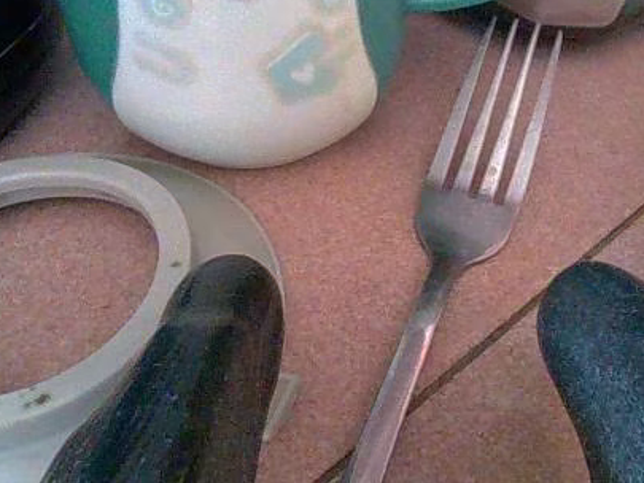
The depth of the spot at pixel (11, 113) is 16.3 cm.
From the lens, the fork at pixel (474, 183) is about 15.7 cm away.
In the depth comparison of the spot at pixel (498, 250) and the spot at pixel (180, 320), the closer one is the spot at pixel (180, 320).
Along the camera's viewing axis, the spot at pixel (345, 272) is 13.9 cm out.
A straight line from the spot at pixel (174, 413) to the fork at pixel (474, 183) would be 11.0 cm long.
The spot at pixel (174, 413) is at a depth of 6.6 cm.
